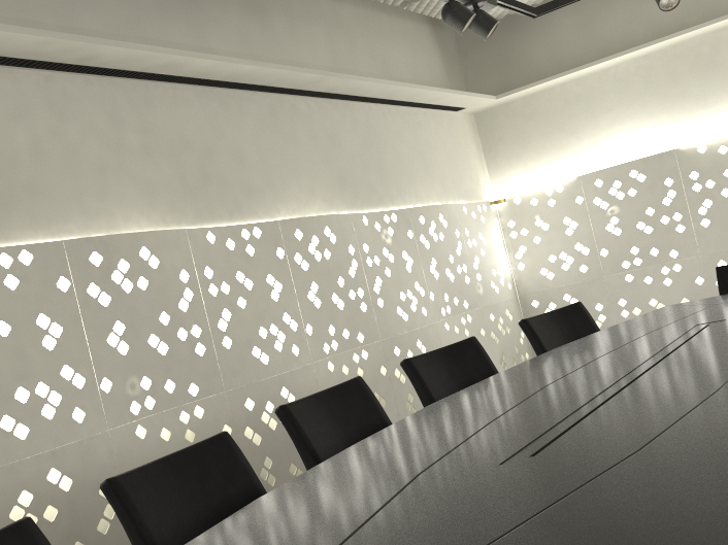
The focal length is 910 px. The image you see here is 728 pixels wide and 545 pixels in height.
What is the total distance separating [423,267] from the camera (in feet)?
16.6

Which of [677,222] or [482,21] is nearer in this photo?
[482,21]

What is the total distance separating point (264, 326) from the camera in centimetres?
381

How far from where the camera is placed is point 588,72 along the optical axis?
18.8 feet

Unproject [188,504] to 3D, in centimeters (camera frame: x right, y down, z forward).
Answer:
(-38, 50, 197)

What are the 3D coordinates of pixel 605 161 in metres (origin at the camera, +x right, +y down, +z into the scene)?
(1.53, -0.70, 5.80)

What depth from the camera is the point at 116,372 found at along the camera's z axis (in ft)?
10.2

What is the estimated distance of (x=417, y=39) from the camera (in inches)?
227

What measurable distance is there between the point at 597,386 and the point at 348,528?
37.8 inches

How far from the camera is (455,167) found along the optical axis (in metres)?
5.82

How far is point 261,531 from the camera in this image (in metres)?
1.49

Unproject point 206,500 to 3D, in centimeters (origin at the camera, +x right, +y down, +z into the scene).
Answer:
(-35, 51, 202)

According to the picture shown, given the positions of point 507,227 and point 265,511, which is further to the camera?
point 507,227

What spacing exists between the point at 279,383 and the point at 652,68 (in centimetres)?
326

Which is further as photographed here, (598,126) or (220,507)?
(598,126)

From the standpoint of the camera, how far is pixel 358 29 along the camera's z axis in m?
5.16

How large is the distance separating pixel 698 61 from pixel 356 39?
206 cm

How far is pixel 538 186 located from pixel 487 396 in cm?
383

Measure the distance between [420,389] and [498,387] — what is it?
518 millimetres

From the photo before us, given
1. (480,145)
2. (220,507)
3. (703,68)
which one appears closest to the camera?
(220,507)

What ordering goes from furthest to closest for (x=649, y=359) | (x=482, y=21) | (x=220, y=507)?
(x=482, y=21)
(x=649, y=359)
(x=220, y=507)

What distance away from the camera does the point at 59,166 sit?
319 centimetres

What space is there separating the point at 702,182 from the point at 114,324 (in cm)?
368
